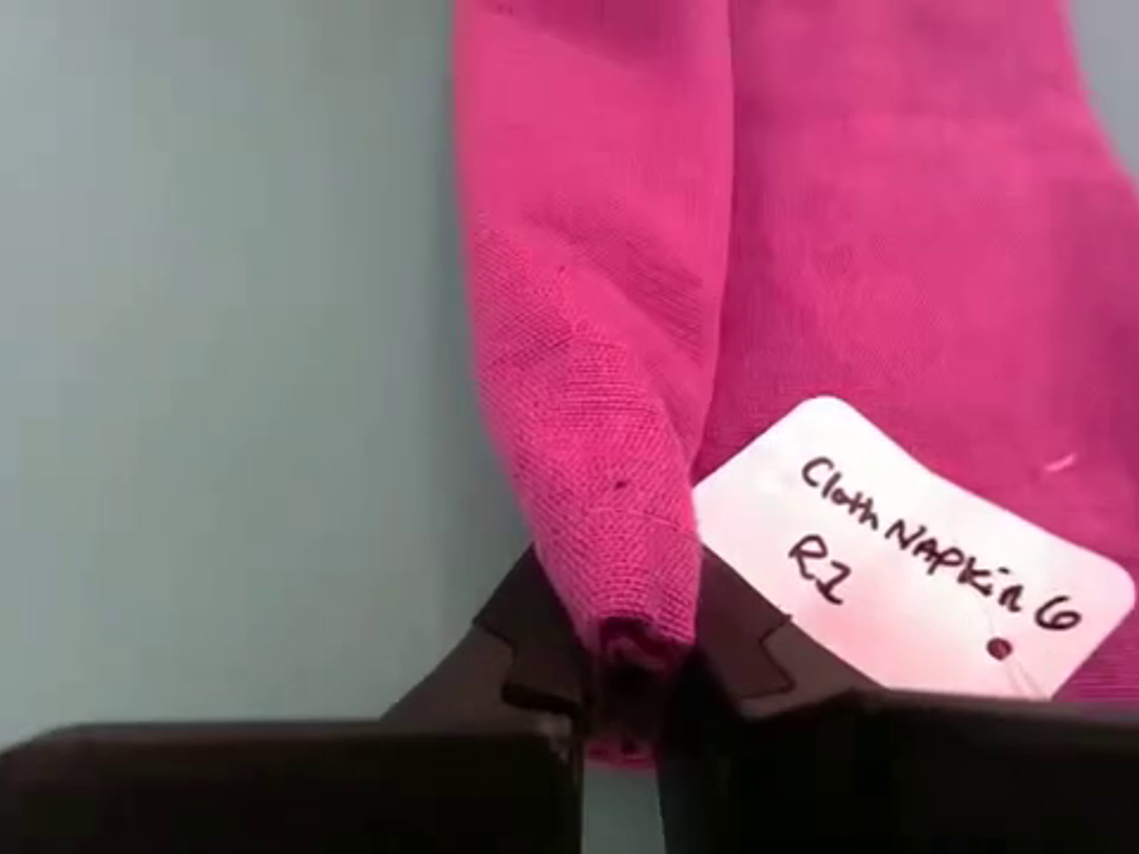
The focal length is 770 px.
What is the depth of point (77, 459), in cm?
12.9
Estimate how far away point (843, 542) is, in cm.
11.7
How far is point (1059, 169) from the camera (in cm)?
14.5
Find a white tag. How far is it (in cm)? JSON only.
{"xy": [910, 577], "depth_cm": 11.6}
